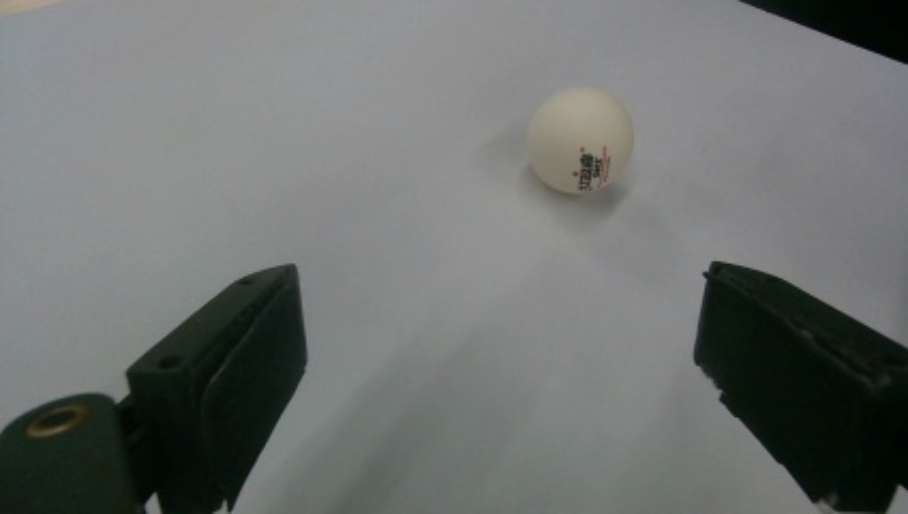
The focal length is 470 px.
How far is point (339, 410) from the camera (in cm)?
12.9
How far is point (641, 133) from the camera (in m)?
0.221
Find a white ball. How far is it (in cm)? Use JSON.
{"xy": [581, 129], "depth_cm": 16.1}
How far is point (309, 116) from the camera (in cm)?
20.3
